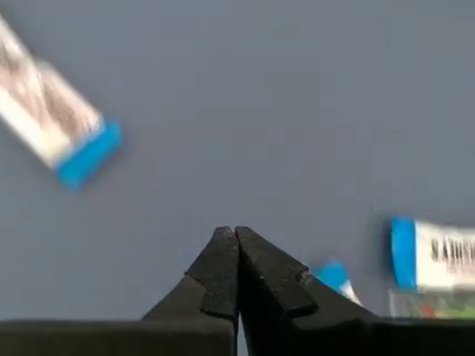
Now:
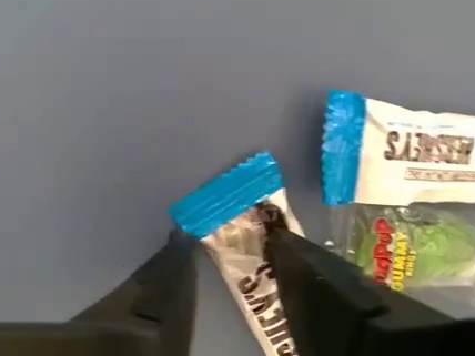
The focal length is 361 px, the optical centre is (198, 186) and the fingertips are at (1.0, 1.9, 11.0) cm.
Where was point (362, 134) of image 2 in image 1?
[414, 243]
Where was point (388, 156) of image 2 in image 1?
[433, 257]
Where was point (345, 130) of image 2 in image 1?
[404, 240]
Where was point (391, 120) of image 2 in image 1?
[432, 235]
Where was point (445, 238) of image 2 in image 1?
out of view
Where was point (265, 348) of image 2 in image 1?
out of view
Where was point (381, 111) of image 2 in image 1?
[425, 230]
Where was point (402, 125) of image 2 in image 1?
[439, 238]
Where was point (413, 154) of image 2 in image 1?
[448, 256]
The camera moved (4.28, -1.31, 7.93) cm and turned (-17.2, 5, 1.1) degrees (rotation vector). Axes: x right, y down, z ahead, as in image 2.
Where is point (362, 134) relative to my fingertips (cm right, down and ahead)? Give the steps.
Match in image 1: (414, 243)
Lens distortion: small, but there's too little parallax to triangulate reliably
Estimated depth ≈ 10.2 cm
Right of the camera = (x − centre x) × depth ÷ focal length = (362 − 198) × 10.2 ÷ 361 = 4.6 cm
Down from the camera = (y − centre y) × depth ÷ focal length = (134 − 186) × 10.2 ÷ 361 = -1.5 cm
Offset = (right, down, depth) − fingertips = (4.6, -1.5, 10.2) − (1.0, 1.9, 11.0) = (3.6, -3.4, -0.8) cm
Would the fingertips close on that exact spot? no
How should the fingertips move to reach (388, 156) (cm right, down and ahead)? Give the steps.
Match in image 1: (433, 257)
Lens distortion: small
With the camera's turn undone = (433, 257) rotated by (17.2, -5, -1.1) degrees = (388, 143)
Disparity in y = 143 − 156 = -13 px
Pixels from centre = 143 − 186 = -43 px
Depth = (focal length × move down − pixels from centre × move ahead) ÷ disparity = (361 × (-1.31) − (-43) × 7.93) ÷ (-13) = (-472.91 − (-340.99)) ÷ (-13) = -131.92 ÷ (-13) = 10.1 cm
Right of the camera = (x − centre x) × depth ÷ focal length = (388 − 198) × 10.1 ÷ 361 = 5.3 cm
Down from the camera = (y − centre y) × depth ÷ focal length = (156 − 186) × 10.1 ÷ 361 = -0.8 cm
Offset = (right, down, depth) − fingertips = (5.3, -0.8, 10.1) − (1.0, 1.9, 11.0) = (4.3, -2.7, -0.9) cm
Would the fingertips close on that exact spot? no
